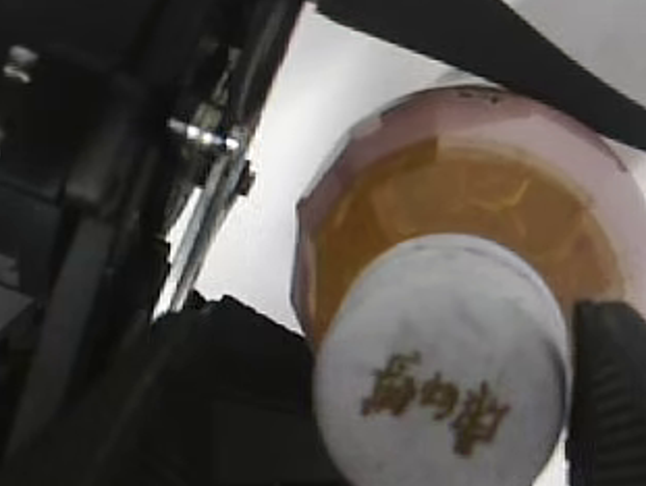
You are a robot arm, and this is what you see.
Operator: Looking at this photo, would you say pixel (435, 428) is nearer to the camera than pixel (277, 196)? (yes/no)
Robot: yes
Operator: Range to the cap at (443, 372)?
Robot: approximately 11.6 cm
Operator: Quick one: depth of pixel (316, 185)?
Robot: approximately 17.7 cm
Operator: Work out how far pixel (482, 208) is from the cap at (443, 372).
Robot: approximately 4.3 cm
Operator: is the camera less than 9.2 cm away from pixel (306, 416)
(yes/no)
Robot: no
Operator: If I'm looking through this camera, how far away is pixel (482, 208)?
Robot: approximately 15.2 cm
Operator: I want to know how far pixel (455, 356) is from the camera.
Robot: approximately 11.5 cm
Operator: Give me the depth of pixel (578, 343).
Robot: approximately 11.3 cm
